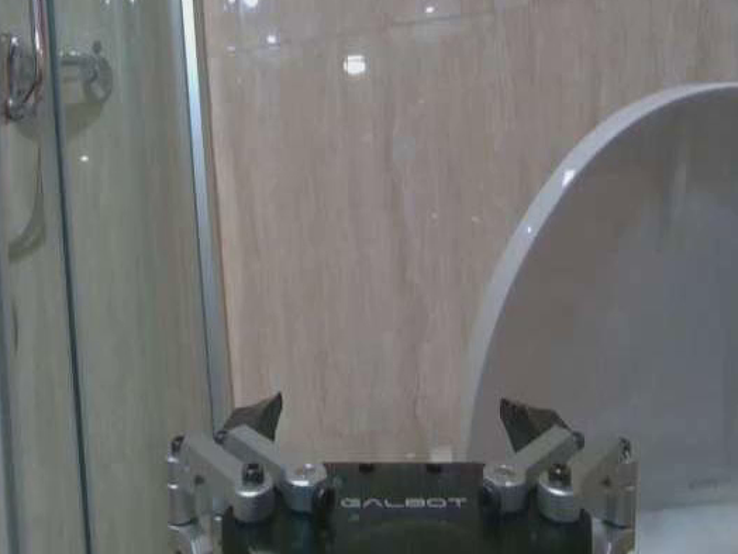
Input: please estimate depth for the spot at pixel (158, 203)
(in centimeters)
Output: 74.2 centimeters
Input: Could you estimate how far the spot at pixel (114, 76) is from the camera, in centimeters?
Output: 65.3 centimeters
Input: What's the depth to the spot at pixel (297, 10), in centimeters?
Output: 87.4 centimeters
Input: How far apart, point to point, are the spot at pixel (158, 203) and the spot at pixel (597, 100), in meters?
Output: 0.787 meters
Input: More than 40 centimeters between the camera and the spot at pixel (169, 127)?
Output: yes
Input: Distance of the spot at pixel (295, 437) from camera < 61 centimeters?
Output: no
